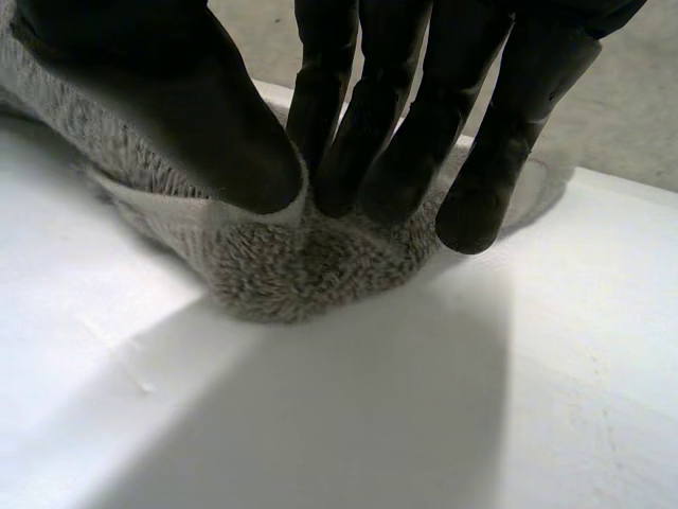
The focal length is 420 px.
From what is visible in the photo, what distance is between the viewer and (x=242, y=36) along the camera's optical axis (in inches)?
28.44

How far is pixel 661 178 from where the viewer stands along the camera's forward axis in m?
0.55

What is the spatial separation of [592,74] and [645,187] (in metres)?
0.16

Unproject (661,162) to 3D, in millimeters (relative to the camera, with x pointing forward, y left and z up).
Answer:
(544, -429, 116)

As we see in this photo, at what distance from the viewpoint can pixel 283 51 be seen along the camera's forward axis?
701 mm

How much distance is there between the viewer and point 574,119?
56.7cm

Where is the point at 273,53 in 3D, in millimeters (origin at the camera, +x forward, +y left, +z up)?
(709, 105, 337)

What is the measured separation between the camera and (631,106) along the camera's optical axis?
1.761ft

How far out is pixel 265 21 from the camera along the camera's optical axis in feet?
2.28

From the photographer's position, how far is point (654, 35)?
19.88 inches

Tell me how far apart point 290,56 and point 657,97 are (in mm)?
530

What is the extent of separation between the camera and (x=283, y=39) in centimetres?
69.5

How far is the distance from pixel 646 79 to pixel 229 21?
639 mm

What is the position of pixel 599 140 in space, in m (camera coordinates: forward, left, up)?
(0.564, -0.360, 0.151)

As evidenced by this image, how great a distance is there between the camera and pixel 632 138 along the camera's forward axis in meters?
0.55
